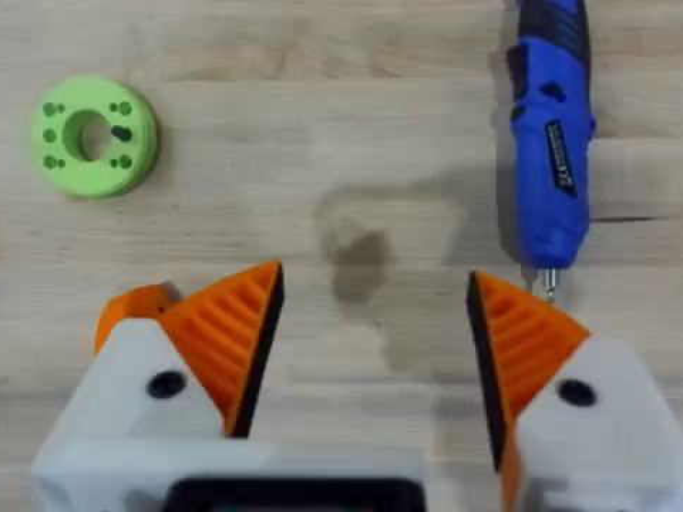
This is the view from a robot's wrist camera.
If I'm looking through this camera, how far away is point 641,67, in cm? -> 36.2 cm
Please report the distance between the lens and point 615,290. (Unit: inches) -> 14.7 in
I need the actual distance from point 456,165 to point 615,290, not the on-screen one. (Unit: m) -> 0.147 m
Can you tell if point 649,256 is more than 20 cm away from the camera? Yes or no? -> yes
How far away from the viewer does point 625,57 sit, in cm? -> 36.3 cm
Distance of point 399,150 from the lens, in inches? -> 15.0 in
